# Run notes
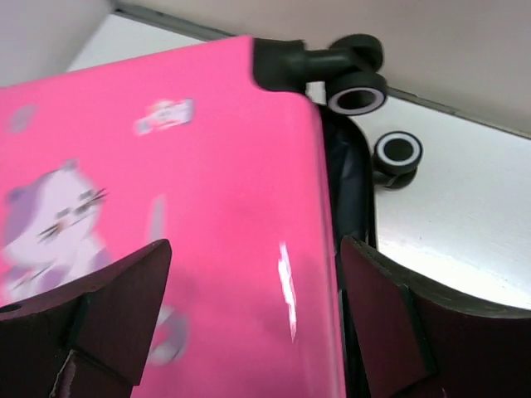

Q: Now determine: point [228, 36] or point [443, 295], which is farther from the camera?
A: My answer is point [228, 36].
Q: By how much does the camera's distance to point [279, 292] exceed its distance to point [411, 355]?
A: 12 cm farther.
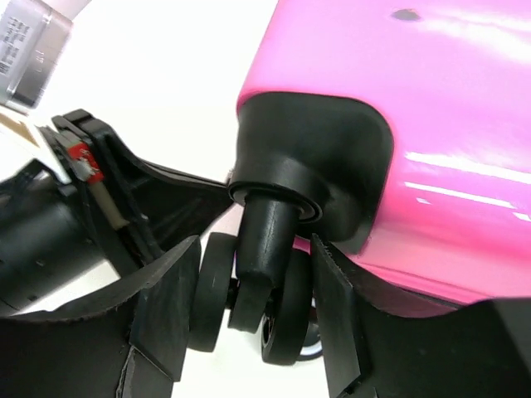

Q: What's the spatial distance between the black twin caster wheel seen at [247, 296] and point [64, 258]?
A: About 10 cm, straight-line.
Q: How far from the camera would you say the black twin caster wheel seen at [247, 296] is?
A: The depth is 13 cm.
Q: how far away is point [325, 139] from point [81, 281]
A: Approximately 34 cm.
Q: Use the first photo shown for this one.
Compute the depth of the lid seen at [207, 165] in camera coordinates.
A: 23 cm.
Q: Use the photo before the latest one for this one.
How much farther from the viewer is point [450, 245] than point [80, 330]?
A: 30 cm behind.
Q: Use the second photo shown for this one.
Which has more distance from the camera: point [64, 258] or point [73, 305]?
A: Point [64, 258], it's more distant.
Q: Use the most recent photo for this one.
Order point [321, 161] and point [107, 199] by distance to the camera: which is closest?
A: Point [321, 161] is nearer.
